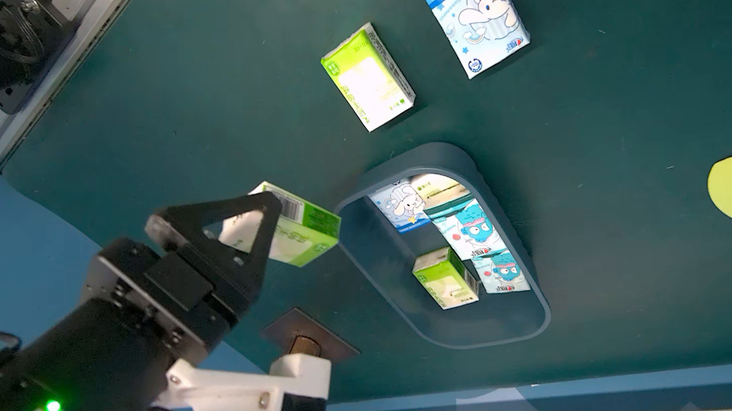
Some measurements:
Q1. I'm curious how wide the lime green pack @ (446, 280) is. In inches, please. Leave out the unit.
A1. 3.0

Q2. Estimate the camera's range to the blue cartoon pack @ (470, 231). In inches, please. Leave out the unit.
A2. 13.1

